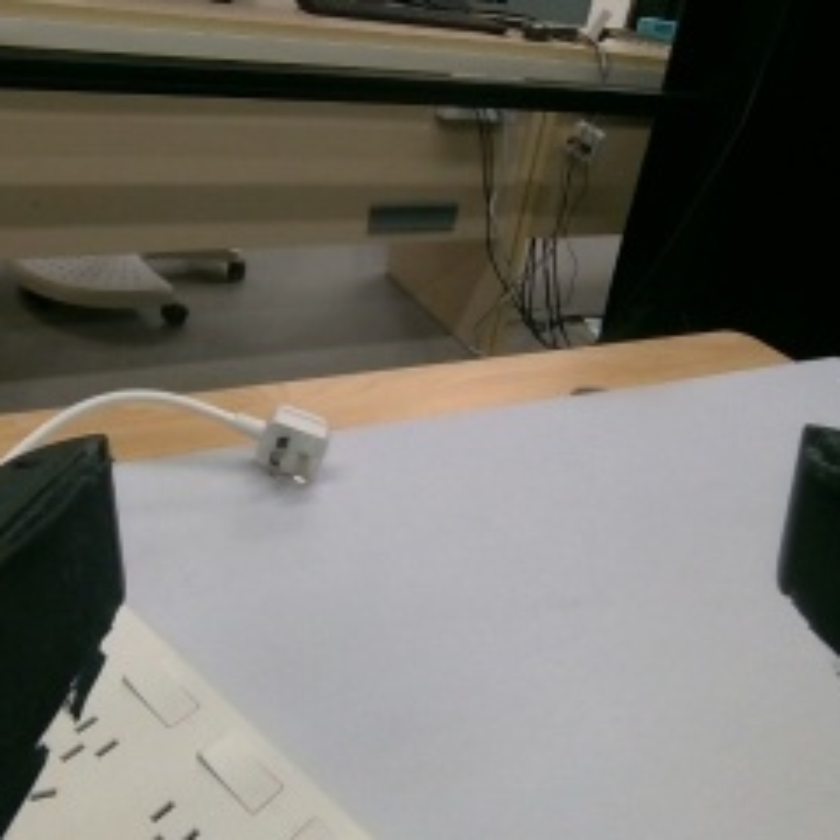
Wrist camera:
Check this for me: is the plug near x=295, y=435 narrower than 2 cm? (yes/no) No
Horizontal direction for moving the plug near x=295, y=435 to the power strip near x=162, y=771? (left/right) left
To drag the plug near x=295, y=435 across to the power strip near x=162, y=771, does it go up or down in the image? down
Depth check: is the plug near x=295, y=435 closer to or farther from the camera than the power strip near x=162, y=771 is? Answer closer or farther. farther
